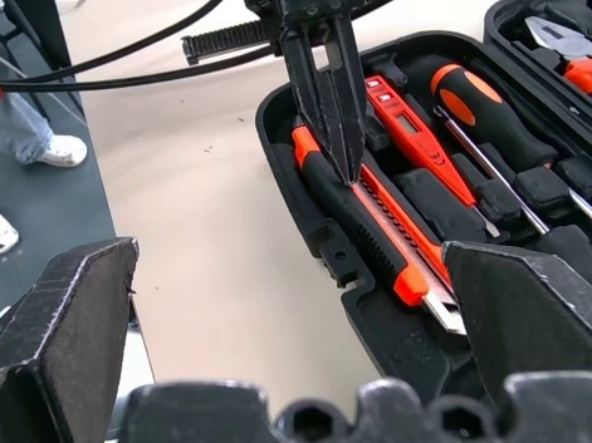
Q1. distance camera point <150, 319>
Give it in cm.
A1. 24.2 centimeters from the camera.

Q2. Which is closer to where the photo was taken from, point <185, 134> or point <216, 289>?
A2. Point <216, 289>, by the look of it.

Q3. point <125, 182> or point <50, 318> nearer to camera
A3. Point <50, 318> is closest.

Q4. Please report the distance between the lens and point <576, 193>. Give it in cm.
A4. It's about 23.6 centimeters away.

